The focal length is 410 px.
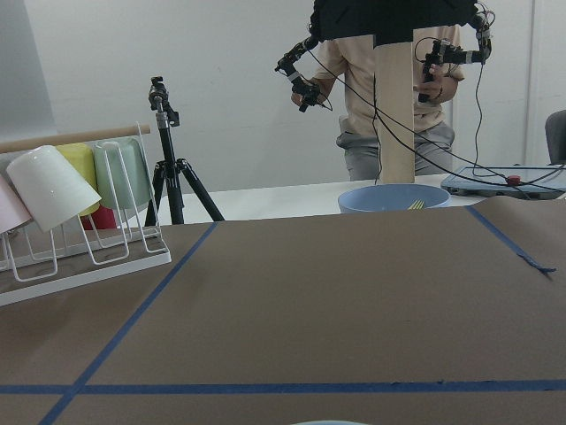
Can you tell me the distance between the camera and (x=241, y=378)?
303mm

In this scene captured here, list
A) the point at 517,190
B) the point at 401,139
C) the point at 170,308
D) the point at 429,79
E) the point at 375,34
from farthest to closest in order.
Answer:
the point at 429,79, the point at 401,139, the point at 375,34, the point at 517,190, the point at 170,308

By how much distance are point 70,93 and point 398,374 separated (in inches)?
109.95

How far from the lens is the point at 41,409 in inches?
11.49

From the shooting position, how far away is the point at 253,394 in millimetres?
286

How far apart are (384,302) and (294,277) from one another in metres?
0.110

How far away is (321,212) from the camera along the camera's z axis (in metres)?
1.038

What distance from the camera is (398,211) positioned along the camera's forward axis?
2.112ft

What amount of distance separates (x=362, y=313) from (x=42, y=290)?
1.208 feet

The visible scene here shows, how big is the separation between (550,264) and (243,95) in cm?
224.9

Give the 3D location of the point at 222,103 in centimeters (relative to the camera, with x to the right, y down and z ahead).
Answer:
(-37.0, -67.7, 249.4)

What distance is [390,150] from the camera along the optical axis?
3.946 ft

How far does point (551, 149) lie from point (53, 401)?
1784mm

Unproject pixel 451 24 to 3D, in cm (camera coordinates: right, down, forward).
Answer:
(44.9, -50.9, 109.6)

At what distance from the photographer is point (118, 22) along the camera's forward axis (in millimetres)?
2402

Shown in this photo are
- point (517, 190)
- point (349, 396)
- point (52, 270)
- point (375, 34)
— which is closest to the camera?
point (349, 396)

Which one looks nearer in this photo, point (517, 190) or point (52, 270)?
point (52, 270)

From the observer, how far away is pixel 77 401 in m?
0.297

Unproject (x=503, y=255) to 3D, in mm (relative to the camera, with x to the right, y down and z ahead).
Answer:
(243, 45, 453)

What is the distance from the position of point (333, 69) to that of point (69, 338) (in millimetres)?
1471

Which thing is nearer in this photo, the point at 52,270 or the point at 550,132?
the point at 52,270

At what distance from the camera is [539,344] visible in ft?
0.997

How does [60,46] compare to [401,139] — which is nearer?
[401,139]
